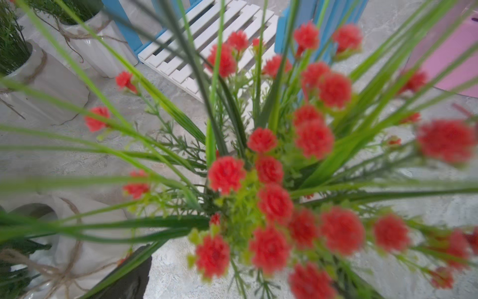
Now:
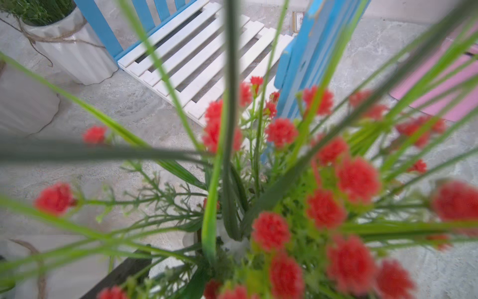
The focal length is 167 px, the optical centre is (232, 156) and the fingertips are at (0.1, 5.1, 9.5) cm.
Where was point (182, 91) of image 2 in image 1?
[194, 78]
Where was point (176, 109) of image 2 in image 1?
[190, 95]
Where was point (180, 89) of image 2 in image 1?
[193, 76]
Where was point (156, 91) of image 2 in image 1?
[172, 79]
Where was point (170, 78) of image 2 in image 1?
[184, 68]
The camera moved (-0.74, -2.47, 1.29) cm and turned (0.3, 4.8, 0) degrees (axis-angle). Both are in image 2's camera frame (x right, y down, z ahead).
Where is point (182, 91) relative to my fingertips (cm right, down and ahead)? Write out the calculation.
Same point in image 1: (194, 78)
Lens distortion: small, but non-square pixels can throw off triangulation
Estimated depth ~ 26.8 cm
Right of the camera ~ -8.1 cm
Down from the camera ~ -9.7 cm
Offset = (right, down, depth) - fingertips = (-8.1, -9.7, 26.8) - (0.1, 5.1, 9.5) = (-8.2, -14.8, 17.3) cm
Is that point where the fingertips would close? no
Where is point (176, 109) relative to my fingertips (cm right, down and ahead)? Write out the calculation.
Same point in image 1: (190, 95)
Lens distortion: small, but non-square pixels can throw off triangulation
Estimated depth ~ 25.0 cm
Right of the camera ~ -8.4 cm
Down from the camera ~ -6.6 cm
Offset = (right, down, depth) - fingertips = (-8.4, -6.6, 25.0) - (0.1, 5.1, 9.5) = (-8.5, -11.7, 15.5) cm
Is that point where the fingertips would close? no
